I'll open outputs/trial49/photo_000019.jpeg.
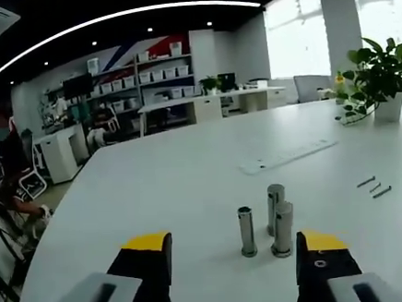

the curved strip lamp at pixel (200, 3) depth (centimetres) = 312
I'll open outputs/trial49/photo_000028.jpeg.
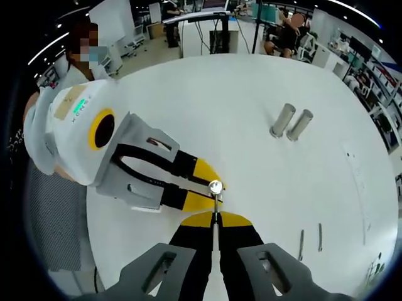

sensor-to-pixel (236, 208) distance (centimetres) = 16
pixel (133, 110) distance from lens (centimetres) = 26
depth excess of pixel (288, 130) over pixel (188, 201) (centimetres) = 10
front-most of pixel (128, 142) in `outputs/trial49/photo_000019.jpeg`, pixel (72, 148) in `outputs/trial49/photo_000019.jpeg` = pixel (128, 142) in `outputs/trial49/photo_000019.jpeg`
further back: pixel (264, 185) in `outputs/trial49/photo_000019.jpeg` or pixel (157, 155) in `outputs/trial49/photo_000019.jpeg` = pixel (157, 155) in `outputs/trial49/photo_000019.jpeg`
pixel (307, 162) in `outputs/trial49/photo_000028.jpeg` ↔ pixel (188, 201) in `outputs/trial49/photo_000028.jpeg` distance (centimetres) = 21
